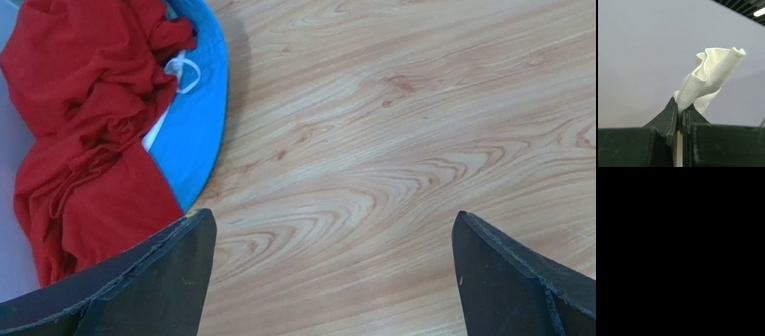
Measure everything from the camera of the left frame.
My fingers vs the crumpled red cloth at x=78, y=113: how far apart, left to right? left by 20.6 cm
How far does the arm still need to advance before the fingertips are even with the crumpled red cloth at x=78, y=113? 19.7 cm
